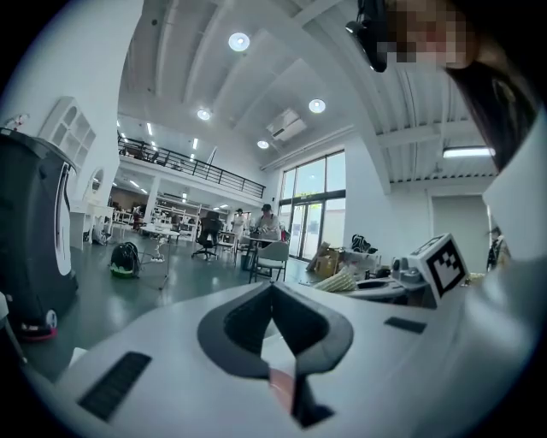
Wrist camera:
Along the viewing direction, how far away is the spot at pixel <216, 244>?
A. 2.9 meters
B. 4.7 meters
A
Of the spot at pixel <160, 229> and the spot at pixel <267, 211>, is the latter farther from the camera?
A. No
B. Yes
B
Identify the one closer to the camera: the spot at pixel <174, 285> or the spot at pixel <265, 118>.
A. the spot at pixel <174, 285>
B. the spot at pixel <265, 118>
A
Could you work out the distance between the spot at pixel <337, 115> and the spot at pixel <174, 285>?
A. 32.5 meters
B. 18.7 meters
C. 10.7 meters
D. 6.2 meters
D
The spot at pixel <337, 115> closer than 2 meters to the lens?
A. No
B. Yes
A
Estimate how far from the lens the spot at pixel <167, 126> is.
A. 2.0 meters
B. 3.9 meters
B
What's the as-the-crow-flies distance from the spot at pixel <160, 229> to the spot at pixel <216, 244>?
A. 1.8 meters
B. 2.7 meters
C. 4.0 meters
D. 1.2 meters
A
